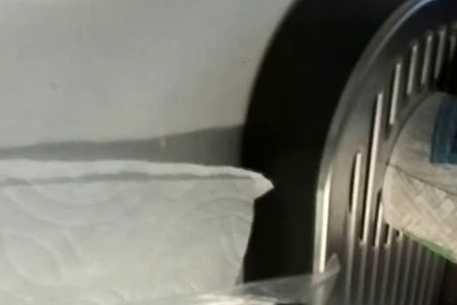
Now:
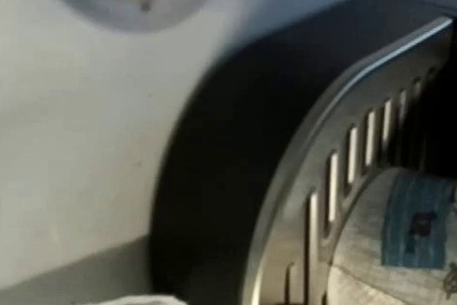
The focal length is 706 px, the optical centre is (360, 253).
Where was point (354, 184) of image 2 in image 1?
[411, 98]
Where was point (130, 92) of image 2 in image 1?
[242, 1]
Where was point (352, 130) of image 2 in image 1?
[412, 51]
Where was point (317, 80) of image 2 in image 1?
[388, 4]
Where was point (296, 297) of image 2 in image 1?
[359, 184]
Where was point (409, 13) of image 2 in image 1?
out of view
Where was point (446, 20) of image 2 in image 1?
out of view
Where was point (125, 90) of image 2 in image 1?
out of view
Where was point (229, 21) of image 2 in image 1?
out of view
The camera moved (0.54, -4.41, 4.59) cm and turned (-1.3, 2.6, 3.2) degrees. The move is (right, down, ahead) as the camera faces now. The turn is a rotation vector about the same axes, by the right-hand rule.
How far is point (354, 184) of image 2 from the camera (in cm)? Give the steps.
Same point in image 1: (411, 98)
Lens distortion: small
Corrected for the turn = (411, 98) rotated by (1.3, -2.6, -3.2) degrees = (370, 80)
Shift in y = 80 − 184 = -104 px
Pixels from centre = 80 − 253 = -173 px
Depth = (focal length × move down − pixels from centre × move ahead) ÷ shift = (706 × (-4.41) − (-173) × 4.59) ÷ (-104) = (-3113.46 − (-794.07)) ÷ (-104) = -2319.39 ÷ (-104) = 22.3 cm
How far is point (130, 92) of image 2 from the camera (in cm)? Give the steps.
Same point in image 1: (242, 1)
Lens distortion: small
Corrected for the turn = (242, 1) rotated by (1.3, -2.6, -3.2) degrees = (193, -12)
Shift in y = -12 − 92 = -104 px
Pixels from centre = -12 − 253 = -265 px
Depth = (focal length × move down − pixels from centre × move ahead) ÷ shift = (706 × (-4.41) − (-265) × 4.59) ÷ (-104) = (-3113.46 − (-1216.35)) ÷ (-104) = -1897.11 ÷ (-104) = 18.2 cm
